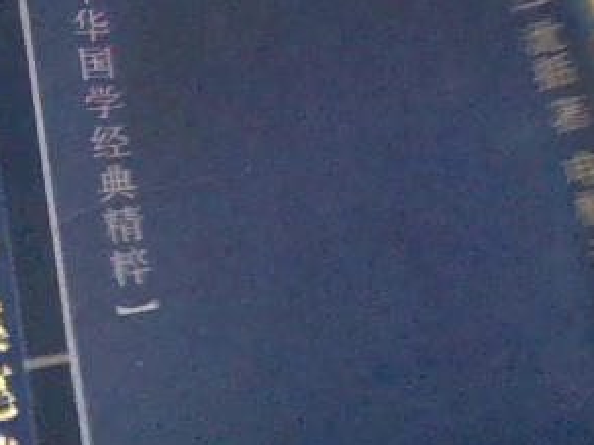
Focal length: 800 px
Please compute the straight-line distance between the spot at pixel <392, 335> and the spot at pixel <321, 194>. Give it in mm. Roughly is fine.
Straight line: 19 mm.
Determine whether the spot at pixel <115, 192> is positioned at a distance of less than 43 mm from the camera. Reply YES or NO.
NO.
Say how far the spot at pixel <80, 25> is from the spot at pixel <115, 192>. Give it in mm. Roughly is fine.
Roughly 21 mm in a straight line.
